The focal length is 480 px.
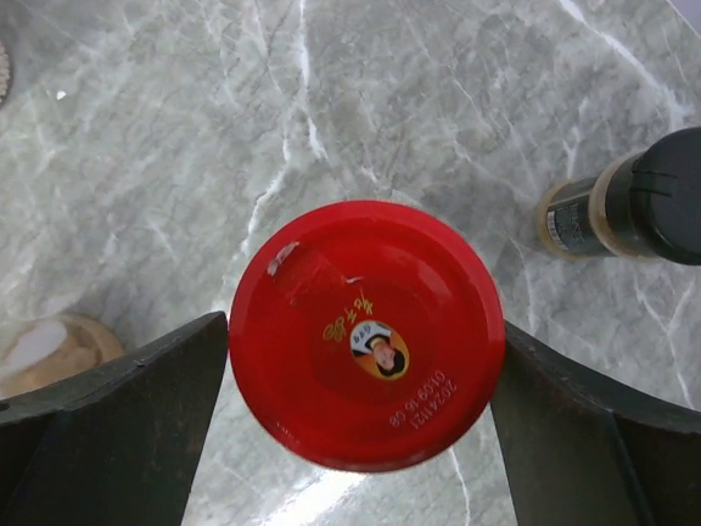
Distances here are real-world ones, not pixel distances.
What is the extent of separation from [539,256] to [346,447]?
16.9cm

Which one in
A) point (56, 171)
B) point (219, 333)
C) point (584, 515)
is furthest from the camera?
point (56, 171)

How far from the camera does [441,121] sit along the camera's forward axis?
0.798 ft

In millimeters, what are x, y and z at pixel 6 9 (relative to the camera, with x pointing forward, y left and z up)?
(260, 182, 134)

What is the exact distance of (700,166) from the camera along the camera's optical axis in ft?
0.439

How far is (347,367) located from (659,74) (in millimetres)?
231

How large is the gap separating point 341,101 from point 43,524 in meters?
0.217

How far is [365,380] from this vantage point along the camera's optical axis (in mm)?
111

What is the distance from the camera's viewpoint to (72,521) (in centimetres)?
7.7

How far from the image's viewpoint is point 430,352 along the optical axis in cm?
11.0

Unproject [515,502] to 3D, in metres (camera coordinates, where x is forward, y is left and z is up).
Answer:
(0.114, -0.040, -0.059)

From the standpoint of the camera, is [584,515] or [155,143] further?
[155,143]

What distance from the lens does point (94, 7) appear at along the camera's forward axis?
0.256 m

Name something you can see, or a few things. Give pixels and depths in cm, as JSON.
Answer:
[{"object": "jar", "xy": [368, 334], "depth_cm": 11.0}]

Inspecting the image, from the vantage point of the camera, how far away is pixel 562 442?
8.4cm

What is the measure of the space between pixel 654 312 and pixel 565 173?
0.084m

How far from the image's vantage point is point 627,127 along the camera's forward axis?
23.6cm

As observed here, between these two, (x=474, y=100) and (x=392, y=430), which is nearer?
(x=392, y=430)
